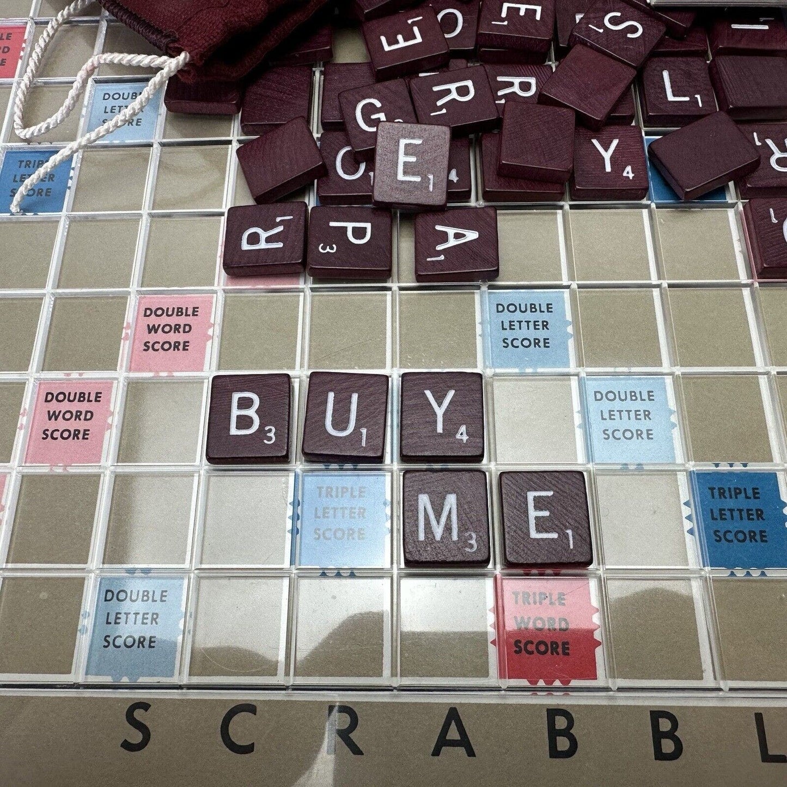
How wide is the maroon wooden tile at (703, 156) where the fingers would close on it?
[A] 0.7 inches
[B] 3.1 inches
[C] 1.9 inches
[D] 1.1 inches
A
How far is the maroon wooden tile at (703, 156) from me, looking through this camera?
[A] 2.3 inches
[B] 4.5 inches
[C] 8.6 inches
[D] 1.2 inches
C
